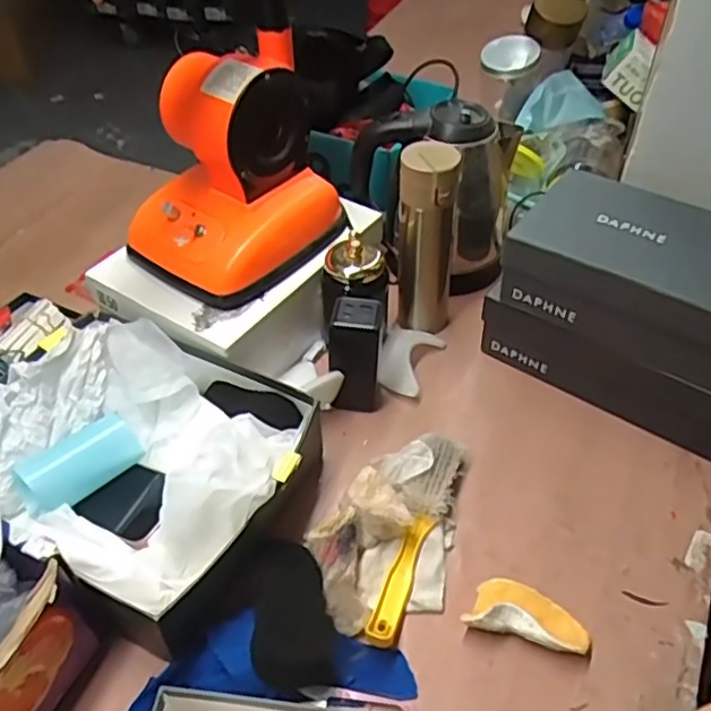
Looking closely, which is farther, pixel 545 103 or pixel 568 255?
pixel 545 103

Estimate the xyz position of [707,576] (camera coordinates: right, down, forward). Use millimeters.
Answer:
(328, 207, 644)

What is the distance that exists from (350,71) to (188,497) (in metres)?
0.679

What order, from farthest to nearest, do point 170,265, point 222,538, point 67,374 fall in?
point 170,265 > point 67,374 > point 222,538

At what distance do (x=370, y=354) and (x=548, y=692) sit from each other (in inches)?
13.85

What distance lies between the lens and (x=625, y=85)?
1.030m

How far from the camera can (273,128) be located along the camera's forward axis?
727 millimetres

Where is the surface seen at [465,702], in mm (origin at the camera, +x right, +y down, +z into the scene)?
(92, 290, 577)

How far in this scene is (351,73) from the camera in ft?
3.232

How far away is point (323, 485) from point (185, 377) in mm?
187

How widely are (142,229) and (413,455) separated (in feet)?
1.272

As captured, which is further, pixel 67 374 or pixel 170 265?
pixel 170 265

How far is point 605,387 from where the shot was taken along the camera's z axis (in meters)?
0.757

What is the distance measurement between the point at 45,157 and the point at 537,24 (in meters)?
0.802

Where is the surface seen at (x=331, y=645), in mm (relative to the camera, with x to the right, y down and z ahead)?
(-21, 253, 601)

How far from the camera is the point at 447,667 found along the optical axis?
59.6cm

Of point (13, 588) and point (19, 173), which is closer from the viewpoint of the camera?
point (13, 588)

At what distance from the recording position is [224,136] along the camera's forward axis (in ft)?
2.289

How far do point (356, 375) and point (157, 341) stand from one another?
0.216 meters

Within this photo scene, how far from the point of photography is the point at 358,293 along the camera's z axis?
74.0cm

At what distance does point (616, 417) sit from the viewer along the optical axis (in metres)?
0.773

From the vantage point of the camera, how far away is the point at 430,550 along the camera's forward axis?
66.9 centimetres

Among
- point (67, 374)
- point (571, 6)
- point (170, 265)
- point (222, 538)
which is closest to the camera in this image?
point (222, 538)
